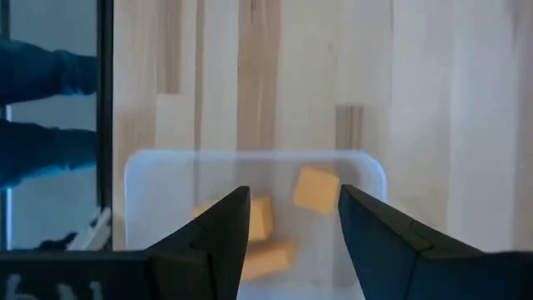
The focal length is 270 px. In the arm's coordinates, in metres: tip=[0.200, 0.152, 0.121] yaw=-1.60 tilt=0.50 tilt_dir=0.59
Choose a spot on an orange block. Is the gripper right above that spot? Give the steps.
Orange block: at (261, 223)
Spot straight below the gripper: (322, 181)
Error right in the picture ≈ -0.047 m
Error up in the picture ≈ -0.034 m
Picture right, in the arm's axes = (cos(yaw), sin(yaw)) = (cos(-1.60), sin(-1.60)) = (-0.029, -1.000)
Picture up, in the arm's axes = (-sin(yaw), cos(yaw)) = (1.000, -0.029)
Move = error right × picture right + error up × picture up = -0.047 × (-0.029, -1.000) + (-0.034) × (1.000, -0.029) = (-0.033, 0.048) m
New position = tip + move = (0.200, 0.152) + (-0.033, 0.048) = (0.167, 0.200) m
Length of the move = √((-0.033)² + 0.048²) = 0.058 m
Lined up (within 0.02 m)? 0.058 ≥ 0.02, so no
